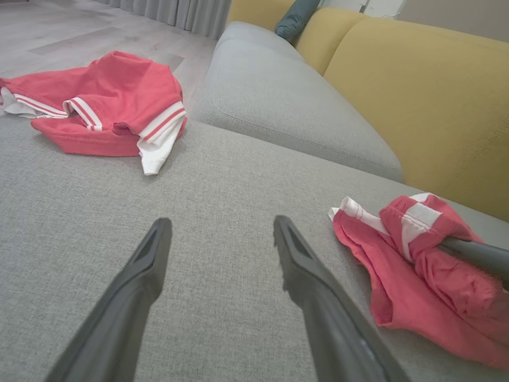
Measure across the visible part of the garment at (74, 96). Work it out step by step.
Physical size ≈ 22.3 cm
Endpoints: (11, 78), (184, 127)
Size in the image = √((184 − 11)² + (127 − 78)²) = 180 px
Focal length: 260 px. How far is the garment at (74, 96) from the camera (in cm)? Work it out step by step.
Depth = focal length × physical size / size in the image = 260 × 22.3 / 180 = 32.2 cm
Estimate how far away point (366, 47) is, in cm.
110.2
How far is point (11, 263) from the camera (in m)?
0.17
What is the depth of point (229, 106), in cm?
60.0
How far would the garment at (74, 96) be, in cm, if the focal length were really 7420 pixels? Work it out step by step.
Depth = focal length × physical size / size in the image = 7420 × 22.3 / 180 = 919.3 cm
